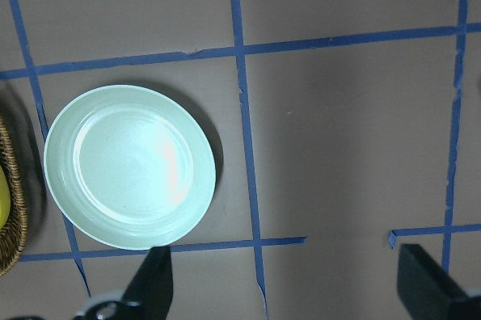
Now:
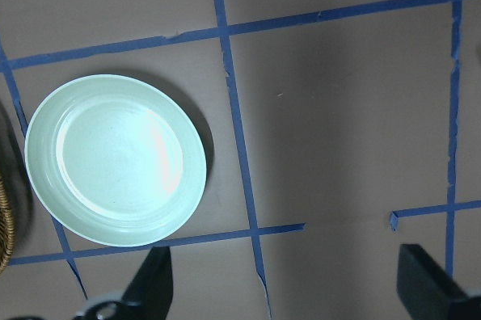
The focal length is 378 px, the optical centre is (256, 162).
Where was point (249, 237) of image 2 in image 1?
[252, 248]
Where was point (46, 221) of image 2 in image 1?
[58, 221]
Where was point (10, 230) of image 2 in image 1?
[24, 227]
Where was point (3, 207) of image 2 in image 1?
[19, 204]
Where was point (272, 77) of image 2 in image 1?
[283, 96]
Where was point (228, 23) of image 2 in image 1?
[244, 43]
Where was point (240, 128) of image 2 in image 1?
[250, 143]
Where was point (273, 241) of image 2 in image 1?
[275, 252]
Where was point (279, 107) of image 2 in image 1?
[288, 125]
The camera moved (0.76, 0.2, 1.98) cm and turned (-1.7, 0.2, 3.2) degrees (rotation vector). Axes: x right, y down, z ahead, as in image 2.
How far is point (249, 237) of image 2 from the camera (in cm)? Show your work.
Same point in image 1: (252, 248)
Lens distortion: small
Without the rotation = (252, 248) rotated by (1.7, -0.2, -3.2) degrees = (255, 236)
Disparity in x = 255 - 249 = 6 px, too small to triangulate
Estimated depth ≈ 47.0 cm
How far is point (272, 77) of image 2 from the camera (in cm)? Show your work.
Same point in image 1: (283, 96)
Lens distortion: small
Without the rotation = (283, 96) rotated by (1.7, -0.2, -3.2) degrees = (278, 83)
Disparity in x = 278 - 272 = 6 px, too small to triangulate
Estimated depth ≈ 40.6 cm
